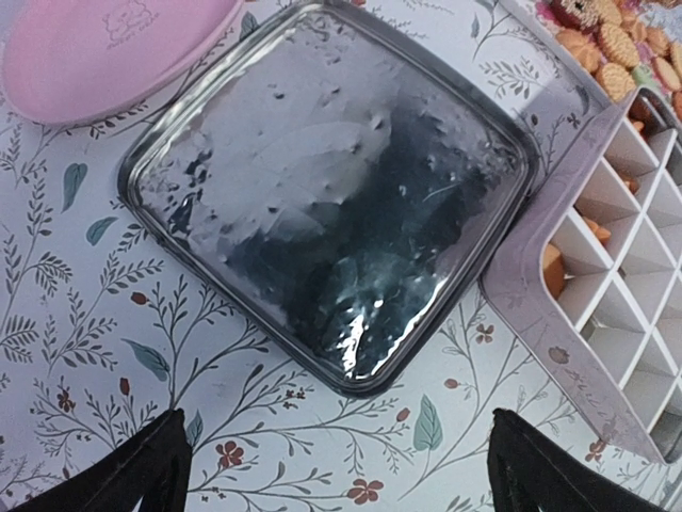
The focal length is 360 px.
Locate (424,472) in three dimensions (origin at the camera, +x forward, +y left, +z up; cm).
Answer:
(17.3, -4.8, -12.3)

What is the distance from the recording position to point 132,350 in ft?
0.559

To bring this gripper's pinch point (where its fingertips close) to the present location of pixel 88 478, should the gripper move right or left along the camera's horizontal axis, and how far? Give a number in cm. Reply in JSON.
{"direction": "left", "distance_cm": 5.2}

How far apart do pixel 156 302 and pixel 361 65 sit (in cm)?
18.0

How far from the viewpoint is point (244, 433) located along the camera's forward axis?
0.555 ft

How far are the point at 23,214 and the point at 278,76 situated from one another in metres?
0.188

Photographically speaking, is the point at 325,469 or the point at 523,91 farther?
the point at 523,91

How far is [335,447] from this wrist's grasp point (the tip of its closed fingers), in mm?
93

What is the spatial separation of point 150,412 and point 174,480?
0.349ft

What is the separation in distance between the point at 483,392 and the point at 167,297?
17.9 cm

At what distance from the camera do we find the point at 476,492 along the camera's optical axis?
6.78 inches

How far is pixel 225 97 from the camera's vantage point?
0.630ft

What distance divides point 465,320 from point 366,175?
0.095 metres

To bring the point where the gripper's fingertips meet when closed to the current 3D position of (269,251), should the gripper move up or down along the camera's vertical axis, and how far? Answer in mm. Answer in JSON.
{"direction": "up", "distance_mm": 52}

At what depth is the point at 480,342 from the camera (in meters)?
0.186

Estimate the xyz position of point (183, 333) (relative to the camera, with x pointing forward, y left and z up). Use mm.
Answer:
(174, 80, -43)

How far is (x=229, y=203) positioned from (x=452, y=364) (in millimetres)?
146

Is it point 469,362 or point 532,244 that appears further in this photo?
point 469,362

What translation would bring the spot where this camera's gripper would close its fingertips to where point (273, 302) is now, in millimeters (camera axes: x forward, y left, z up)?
(84, 32, 26)

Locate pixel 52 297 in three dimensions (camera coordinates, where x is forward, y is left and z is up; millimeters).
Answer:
(170, 170, -27)

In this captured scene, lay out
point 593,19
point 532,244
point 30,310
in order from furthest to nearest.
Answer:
point 593,19 > point 30,310 > point 532,244

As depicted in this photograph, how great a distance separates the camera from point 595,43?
0.220m

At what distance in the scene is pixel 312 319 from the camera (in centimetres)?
17.8

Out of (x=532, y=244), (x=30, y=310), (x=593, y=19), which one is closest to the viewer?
(x=532, y=244)

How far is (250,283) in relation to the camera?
178 millimetres

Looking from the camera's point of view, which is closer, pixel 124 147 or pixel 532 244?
pixel 532 244

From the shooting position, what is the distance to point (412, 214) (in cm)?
18.9
